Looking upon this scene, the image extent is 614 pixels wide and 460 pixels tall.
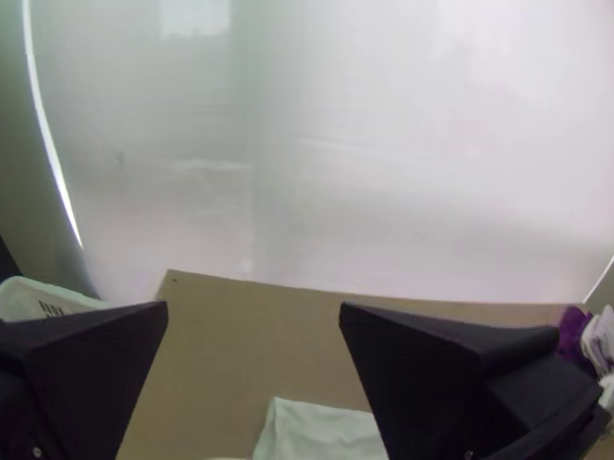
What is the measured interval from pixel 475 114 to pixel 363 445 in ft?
1.89

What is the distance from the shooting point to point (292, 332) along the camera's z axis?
462mm

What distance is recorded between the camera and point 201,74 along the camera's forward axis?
433 millimetres

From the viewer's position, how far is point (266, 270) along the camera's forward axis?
69.1 cm

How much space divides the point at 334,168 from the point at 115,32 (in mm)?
494

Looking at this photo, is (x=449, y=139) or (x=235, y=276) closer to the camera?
(x=449, y=139)

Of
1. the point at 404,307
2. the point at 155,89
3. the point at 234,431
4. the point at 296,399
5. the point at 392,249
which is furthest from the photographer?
the point at 392,249

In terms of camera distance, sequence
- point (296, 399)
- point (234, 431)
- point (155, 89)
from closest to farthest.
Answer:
point (234, 431) → point (296, 399) → point (155, 89)

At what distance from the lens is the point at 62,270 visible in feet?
2.53

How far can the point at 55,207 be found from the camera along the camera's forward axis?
0.61 m

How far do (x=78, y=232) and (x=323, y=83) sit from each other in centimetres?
75.7

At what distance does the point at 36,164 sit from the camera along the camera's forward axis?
525 mm

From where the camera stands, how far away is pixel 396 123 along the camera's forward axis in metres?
0.48

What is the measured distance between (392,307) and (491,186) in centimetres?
33.8

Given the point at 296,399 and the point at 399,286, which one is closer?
the point at 296,399

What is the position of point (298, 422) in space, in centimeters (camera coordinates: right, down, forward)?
(0.0, 26.2, 34.0)

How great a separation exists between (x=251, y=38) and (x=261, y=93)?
0.10 m

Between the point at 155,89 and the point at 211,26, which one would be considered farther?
the point at 155,89

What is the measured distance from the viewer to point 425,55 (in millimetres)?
409

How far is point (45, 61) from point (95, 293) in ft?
2.60

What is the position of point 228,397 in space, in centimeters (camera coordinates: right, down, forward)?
(-10.2, 23.6, 35.4)

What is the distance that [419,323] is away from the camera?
72mm

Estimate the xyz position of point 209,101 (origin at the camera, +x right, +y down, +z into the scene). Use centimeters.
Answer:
(-16.4, -22.9, 46.3)
